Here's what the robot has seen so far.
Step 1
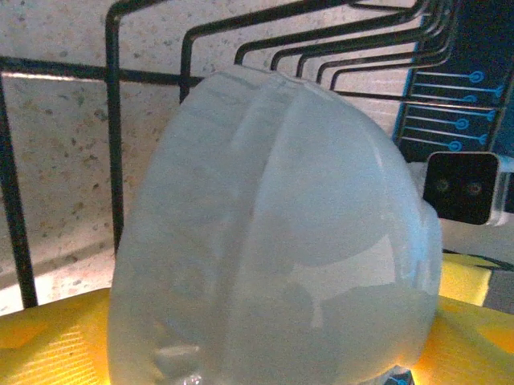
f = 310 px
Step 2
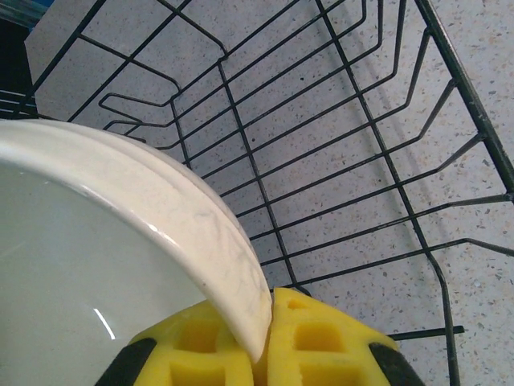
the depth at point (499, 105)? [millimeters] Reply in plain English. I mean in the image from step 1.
The camera sees point (499, 105) at a depth of 473 millimetres.
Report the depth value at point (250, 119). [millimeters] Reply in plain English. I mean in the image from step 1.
The camera sees point (250, 119) at a depth of 69 millimetres.
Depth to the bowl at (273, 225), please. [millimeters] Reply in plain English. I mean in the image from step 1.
The bowl at (273, 225) has a depth from the camera of 63 millimetres.
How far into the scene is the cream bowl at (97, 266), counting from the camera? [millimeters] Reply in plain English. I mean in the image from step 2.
The estimated depth of the cream bowl at (97, 266) from the camera is 117 millimetres.
